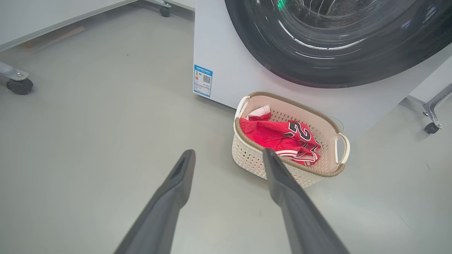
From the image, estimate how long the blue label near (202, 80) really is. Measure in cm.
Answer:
I make the blue label near (202, 80) about 10.1 cm.
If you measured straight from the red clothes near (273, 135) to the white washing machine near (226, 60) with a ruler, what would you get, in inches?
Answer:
roughly 10.4 in
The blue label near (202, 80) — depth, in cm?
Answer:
Estimated at 58.9 cm.
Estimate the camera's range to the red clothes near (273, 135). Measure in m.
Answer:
About 0.499 m.
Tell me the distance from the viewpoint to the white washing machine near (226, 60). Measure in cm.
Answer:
The depth is 51.2 cm.
